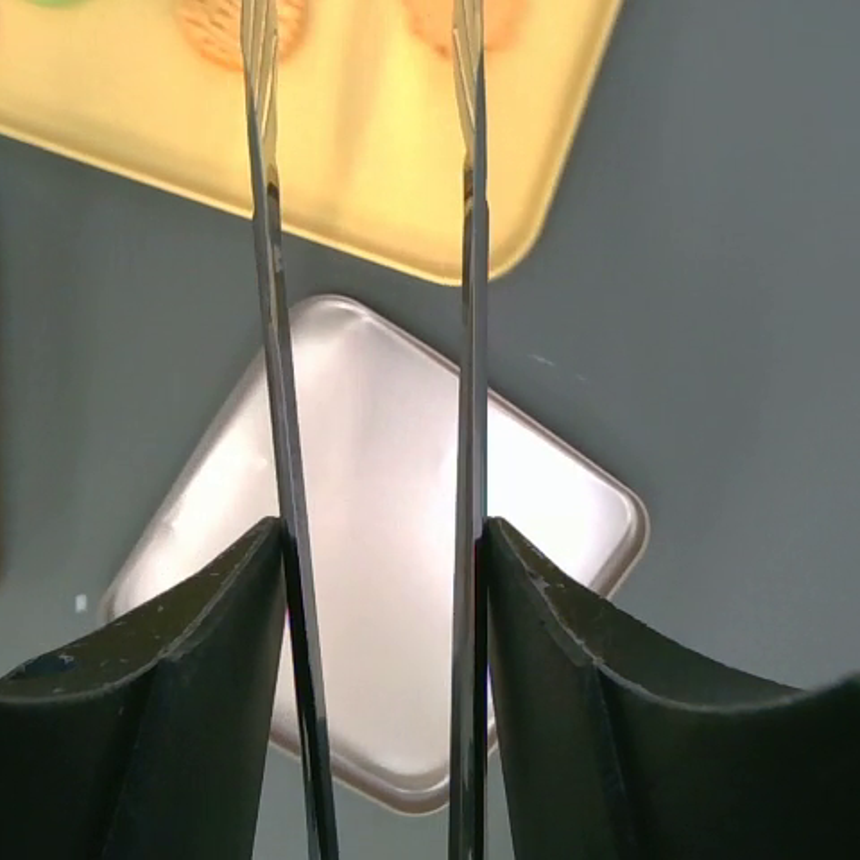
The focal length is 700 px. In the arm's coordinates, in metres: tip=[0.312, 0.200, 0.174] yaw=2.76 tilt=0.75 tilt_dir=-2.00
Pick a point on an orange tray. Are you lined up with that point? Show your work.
Orange tray: pixel (97, 81)
Going straight down, the gripper lands at: (372, 438)
Gap right in the picture ≈ -0.108 m
Gap up in the picture ≈ 0.143 m
Picture right, in the arm's axes = (cos(yaw), sin(yaw)) = (cos(2.76), sin(2.76)) = (-0.928, 0.372)
Picture up, in the arm's axes = (-sin(yaw), cos(yaw)) = (-0.372, -0.928)
Move = gap right × picture right + gap up × picture up = -0.108 × (-0.928, 0.372) + 0.143 × (-0.372, -0.928) = (0.047, -0.173) m
New position = tip + move = (0.312, 0.200) + (0.047, -0.173) = (0.359, 0.027) m
Distance to move = √(0.047² + (-0.173)²) = 0.179 m
Lined up (within 0.02 m)? 0.179 ≥ 0.02, so no
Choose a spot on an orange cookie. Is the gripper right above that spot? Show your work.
Orange cookie: pixel (205, 31)
Going straight down, the gripper lands at: (372, 438)
Gap right in the picture ≈ -0.063 m
Gap up in the picture ≈ 0.158 m
Picture right, in the arm's axes = (cos(yaw), sin(yaw)) = (cos(2.76), sin(2.76)) = (-0.928, 0.372)
Picture up, in the arm's axes = (-sin(yaw), cos(yaw)) = (-0.372, -0.928)
Move = gap right × picture right + gap up × picture up = -0.063 × (-0.928, 0.372) + 0.158 × (-0.372, -0.928) = (0.000, -0.170) m
New position = tip + move = (0.312, 0.200) + (0.000, -0.170) = (0.312, 0.030) m
Distance to move = √(0.000² + (-0.170)²) = 0.170 m
Lined up (within 0.02 m)? 0.170 ≥ 0.02, so no
